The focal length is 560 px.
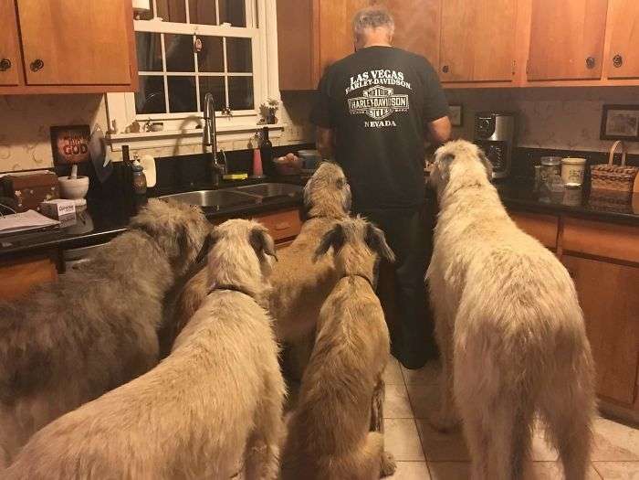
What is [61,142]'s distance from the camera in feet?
9.63

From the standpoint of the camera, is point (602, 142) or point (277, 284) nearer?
point (277, 284)

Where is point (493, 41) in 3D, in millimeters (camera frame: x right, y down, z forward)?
(987, -1124, 3182)

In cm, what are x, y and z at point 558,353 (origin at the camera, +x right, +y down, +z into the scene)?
(73, 35, 171)

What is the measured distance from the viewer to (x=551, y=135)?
3475mm

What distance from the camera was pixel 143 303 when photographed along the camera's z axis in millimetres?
1987

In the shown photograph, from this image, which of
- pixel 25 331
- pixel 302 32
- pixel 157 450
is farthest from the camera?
pixel 302 32

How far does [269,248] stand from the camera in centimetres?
193

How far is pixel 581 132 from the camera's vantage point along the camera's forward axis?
3.36m

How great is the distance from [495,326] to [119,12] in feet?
7.23

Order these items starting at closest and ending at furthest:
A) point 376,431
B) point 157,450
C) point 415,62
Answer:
point 157,450 < point 376,431 < point 415,62

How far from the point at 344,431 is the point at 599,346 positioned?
5.24ft

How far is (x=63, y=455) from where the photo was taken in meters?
1.23

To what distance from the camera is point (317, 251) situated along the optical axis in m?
2.18

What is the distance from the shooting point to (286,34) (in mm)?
3785

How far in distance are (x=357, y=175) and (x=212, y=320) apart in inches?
60.2

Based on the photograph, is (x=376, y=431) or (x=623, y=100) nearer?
(x=376, y=431)

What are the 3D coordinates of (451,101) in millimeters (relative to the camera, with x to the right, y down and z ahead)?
(917, -958, 3896)

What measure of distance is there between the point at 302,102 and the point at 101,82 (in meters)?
1.70

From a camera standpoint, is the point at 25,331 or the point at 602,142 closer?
the point at 25,331

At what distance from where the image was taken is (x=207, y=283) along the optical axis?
1882 millimetres

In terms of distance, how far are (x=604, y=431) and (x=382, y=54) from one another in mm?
2145

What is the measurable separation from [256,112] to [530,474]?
9.64ft
